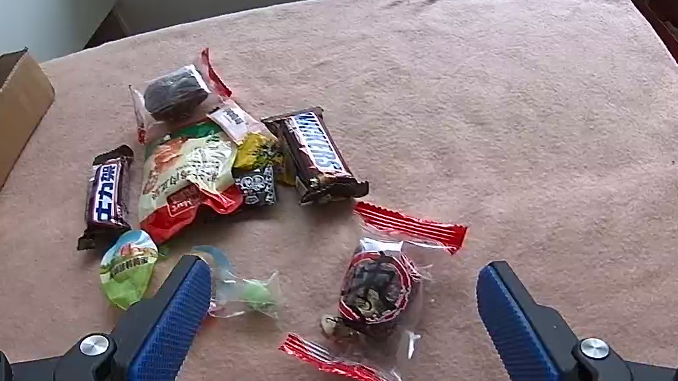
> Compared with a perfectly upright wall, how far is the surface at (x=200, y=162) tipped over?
66 degrees
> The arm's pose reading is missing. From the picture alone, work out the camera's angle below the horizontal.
55 degrees
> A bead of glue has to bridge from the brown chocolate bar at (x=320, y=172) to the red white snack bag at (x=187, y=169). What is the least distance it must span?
0.030m
